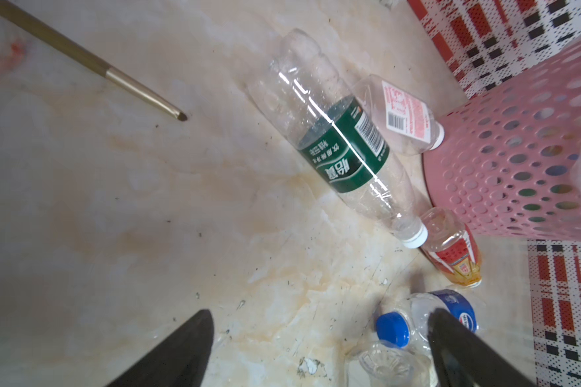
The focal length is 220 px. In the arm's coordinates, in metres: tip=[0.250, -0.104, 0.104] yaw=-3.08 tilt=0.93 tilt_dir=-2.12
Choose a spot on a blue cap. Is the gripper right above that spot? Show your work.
Blue cap: at (393, 332)
Spot straight below the gripper: (245, 294)
Error right in the picture ≈ 0.141 m
Error up in the picture ≈ -0.043 m
Picture right, in the arm's axes = (cos(yaw), sin(yaw)) = (cos(-3.08), sin(-3.08)) = (-0.998, -0.062)
Picture up, in the arm's axes = (-sin(yaw), cos(yaw)) = (0.062, -0.998)
Move = error right × picture right + error up × picture up = 0.141 × (-0.998, -0.062) + (-0.043) × (0.062, -0.998) = (-0.143, 0.034) m
New position = tip + move = (0.250, -0.104) + (-0.143, 0.034) = (0.107, -0.070) m
Length of the move = √((-0.143)² + 0.034²) = 0.147 m
Lined up (within 0.02 m)? 0.147 ≥ 0.02, so no
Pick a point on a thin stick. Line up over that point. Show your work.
Thin stick: at (104, 68)
Spot straight below the gripper: (245, 294)
Error right in the picture ≈ -0.098 m
Error up in the picture ≈ 0.127 m
Picture right, in the arm's axes = (cos(yaw), sin(yaw)) = (cos(-3.08), sin(-3.08)) = (-0.998, -0.062)
Picture up, in the arm's axes = (-sin(yaw), cos(yaw)) = (0.062, -0.998)
Move = error right × picture right + error up × picture up = -0.098 × (-0.998, -0.062) + 0.127 × (0.062, -0.998) = (0.106, -0.121) m
New position = tip + move = (0.250, -0.104) + (0.106, -0.121) = (0.356, -0.225) m
Length of the move = √(0.106² + (-0.121)²) = 0.161 m
Lined up to begin with (within 0.02 m)? 0.161 ≥ 0.02, so no
